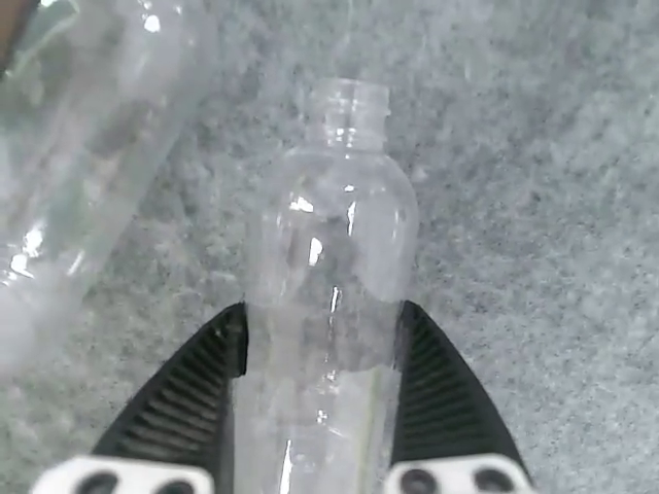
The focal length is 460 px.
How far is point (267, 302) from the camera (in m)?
0.13
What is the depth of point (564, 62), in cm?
12.6
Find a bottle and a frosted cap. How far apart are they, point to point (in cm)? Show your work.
Bottle: at (335, 225), depth ≈ 12.5 cm
Frosted cap: at (355, 93), depth ≈ 12.2 cm
Difference across the image ≈ 3.5 cm
Depth difference = 12.5 - 12.2 = 0.3 cm
Distance = √(difference across the image² + depth difference²) = √(3.5² + 0.3²) = 3.5 cm
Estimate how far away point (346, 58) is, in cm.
12.0
